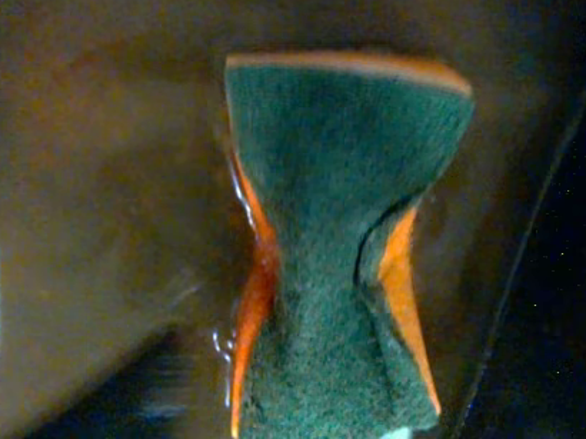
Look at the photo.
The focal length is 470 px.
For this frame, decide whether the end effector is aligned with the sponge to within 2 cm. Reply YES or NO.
NO
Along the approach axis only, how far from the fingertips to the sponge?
1.7 cm
